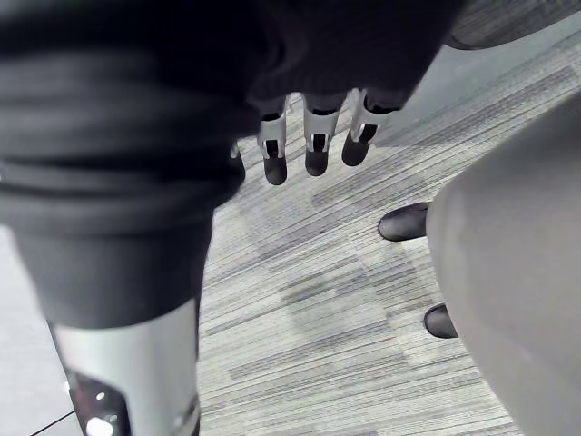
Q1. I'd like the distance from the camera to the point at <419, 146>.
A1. 0.560 meters

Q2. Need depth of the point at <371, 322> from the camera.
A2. 0.610 meters

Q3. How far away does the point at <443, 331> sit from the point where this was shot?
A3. 0.535 meters

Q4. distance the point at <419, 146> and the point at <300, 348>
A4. 0.538 meters

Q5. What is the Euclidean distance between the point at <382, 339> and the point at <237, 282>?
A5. 0.386 meters

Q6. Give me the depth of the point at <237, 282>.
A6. 0.749 meters

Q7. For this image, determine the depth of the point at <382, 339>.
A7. 0.602 meters

